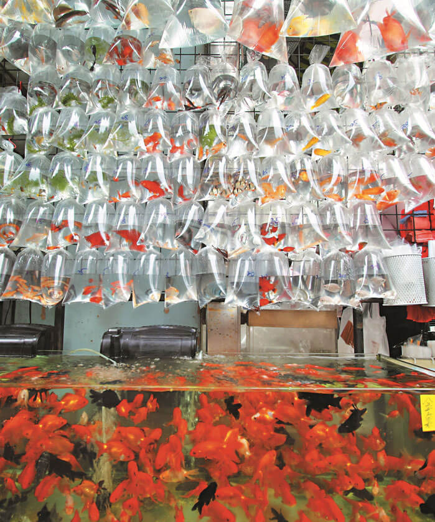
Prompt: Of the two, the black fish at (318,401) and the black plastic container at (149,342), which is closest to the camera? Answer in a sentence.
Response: Comparing how far the black fish at (318,401) and the black plastic container at (149,342) are from the camera, the nearer is the black fish.

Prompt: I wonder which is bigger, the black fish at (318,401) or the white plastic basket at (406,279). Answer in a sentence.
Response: Comparing the black fish at (318,401) with the white plastic basket at (406,279) by longest dimension, the larger is the white plastic basket.

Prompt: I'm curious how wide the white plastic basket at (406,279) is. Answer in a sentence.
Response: The width of the white plastic basket at (406,279) is 0.14 m.

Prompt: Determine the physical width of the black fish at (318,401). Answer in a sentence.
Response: Edge to edge, the black fish at (318,401) spans 0.05 m.

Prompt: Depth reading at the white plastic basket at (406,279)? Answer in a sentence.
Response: The estimated depth of the white plastic basket at (406,279) from the camera is 1.89 m.

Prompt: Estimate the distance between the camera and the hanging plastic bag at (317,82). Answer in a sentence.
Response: The hanging plastic bag at (317,82) appears at a camera distance of 1.53 m.

